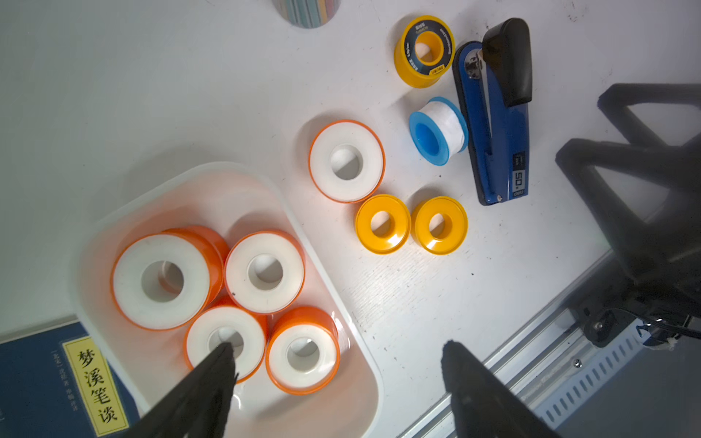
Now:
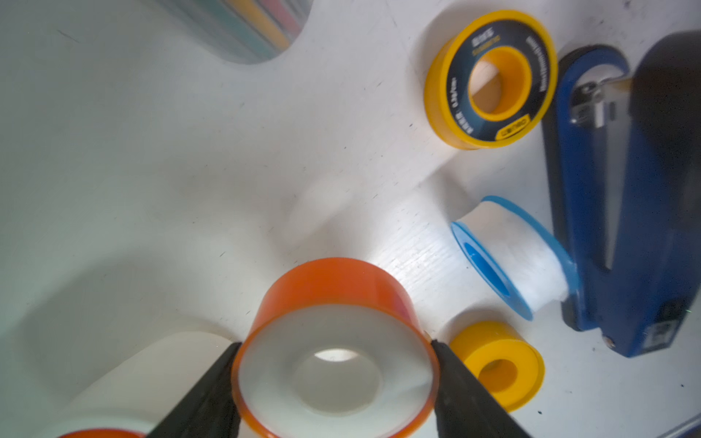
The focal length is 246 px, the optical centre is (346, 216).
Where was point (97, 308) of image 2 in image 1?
[181, 167]
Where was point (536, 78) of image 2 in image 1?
[446, 48]
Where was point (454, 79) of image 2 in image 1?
[407, 43]
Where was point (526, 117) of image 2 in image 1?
[443, 65]
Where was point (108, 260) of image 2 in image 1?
[198, 133]
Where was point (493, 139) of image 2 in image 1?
[428, 74]
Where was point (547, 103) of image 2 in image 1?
[452, 59]
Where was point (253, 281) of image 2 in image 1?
[290, 156]
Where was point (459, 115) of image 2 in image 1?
[411, 60]
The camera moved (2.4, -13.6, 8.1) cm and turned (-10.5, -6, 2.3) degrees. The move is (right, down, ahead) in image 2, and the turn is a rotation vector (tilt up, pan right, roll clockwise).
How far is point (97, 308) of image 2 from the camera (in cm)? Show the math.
Match in image 1: (181, 167)
Lens distortion: small
Without the rotation = (181, 167) rotated by (10.5, 6, -2.3) degrees = (206, 129)
Parallax in y = 129 - 308 = -179 px
Pixels from centre = 129 - 216 = -87 px
Depth = (focal length · move down - pixels from centre · move ahead) / parallax = (246 · (-13.6) - (-87) · 8.1) / (-179) = (-3345.6 - (-704.7)) / (-179) = -2640.9 / (-179) = 14.8 cm
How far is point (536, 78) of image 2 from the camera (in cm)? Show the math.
Match in image 1: (446, 48)
Lens distortion: small, but non-square pixels can throw off triangulation
Depth ≈ 11.1 cm
